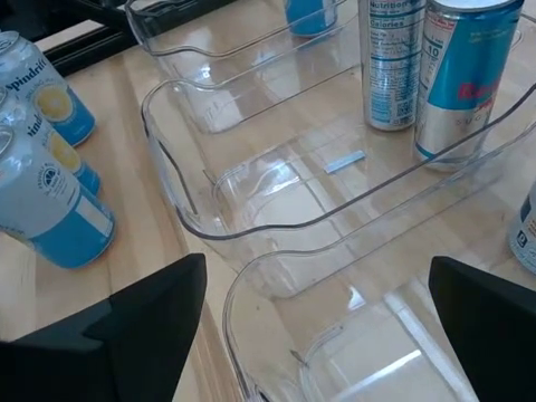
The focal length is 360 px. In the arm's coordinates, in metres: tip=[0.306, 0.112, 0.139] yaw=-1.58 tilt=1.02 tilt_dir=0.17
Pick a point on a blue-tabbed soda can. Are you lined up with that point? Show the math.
Blue-tabbed soda can: pixel (7, 180)
Spot straight below the gripper: (369, 368)
Gap right in the image: about -0.219 m
Gap up in the image: about 0.106 m
Image right, in the arm's axes = (cos(yaw), sin(yaw)) = (cos(-1.58), sin(-1.58)) = (-0.009, -1.000)
Image up, in the arm's axes = (-sin(yaw), cos(yaw)) = (1.000, -0.009)
Move = gap right * image right + gap up * image up = -0.219 * (-0.009, -1.000) + 0.106 * (1.000, -0.009) = (0.108, 0.218) m
New position = tip + move = (0.306, 0.112) + (0.108, 0.218) = (0.414, 0.330) m
Length of the move = sqrt(0.108^2 + 0.218^2) = 0.243 m
Lined up (within 0.02 m)? 0.243 >= 0.02, so no
